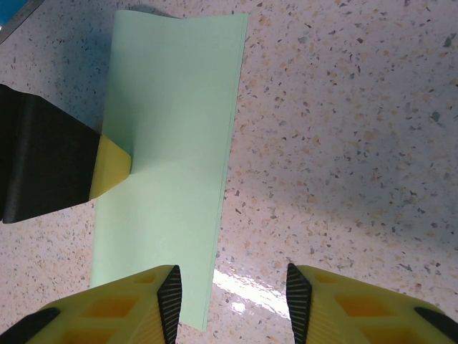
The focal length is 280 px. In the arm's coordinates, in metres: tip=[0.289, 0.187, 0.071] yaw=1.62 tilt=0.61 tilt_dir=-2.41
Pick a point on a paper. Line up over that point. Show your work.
Paper: pixel (174, 77)
Going straight down, the gripper lands at: (281, 239)
Offset right in the picture ≈ -0.066 m
Offset up in the picture ≈ 0.097 m
Picture right, in the arm's axes = (cos(yaw), sin(yaw)) = (cos(1.62), sin(1.62)) = (-0.049, 0.999)
Picture up, in the arm's axes = (-sin(yaw), cos(yaw)) = (-0.999, -0.049)
Move = offset right × picture right + offset up × picture up = -0.066 × (-0.049, 0.999) + 0.097 × (-0.999, -0.049) = (-0.094, -0.071) m
Goal = tip + move = (0.289, 0.187) + (-0.094, -0.071) = (0.195, 0.116) m
Length of the move = √((-0.094)² + (-0.071)²) = 0.118 m
Lined up before the move (within 0.02 m)? 0.118 ≥ 0.02, so no
